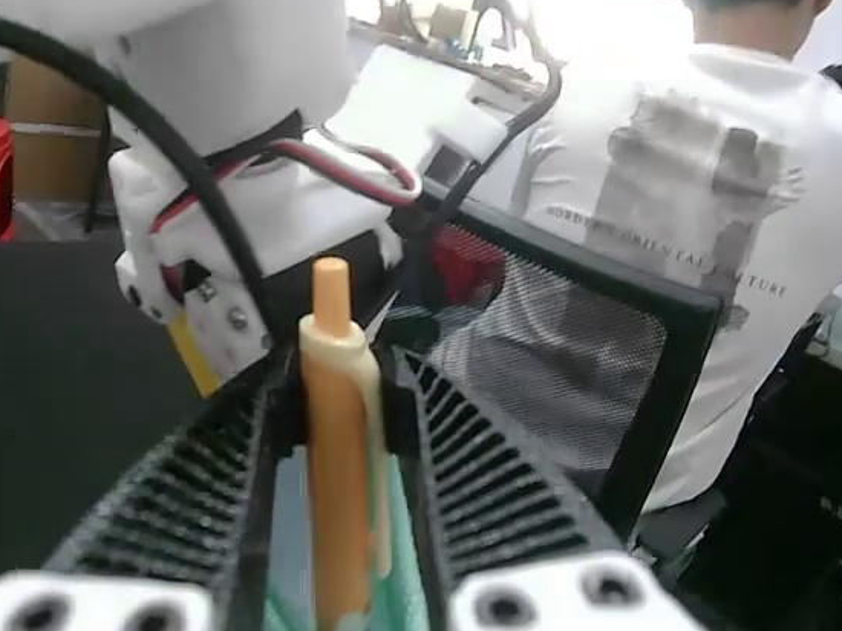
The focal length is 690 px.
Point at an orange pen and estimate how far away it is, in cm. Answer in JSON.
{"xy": [336, 461], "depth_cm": 12.9}
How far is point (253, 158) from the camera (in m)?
0.152
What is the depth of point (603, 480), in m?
0.659
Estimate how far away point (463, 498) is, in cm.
9.4
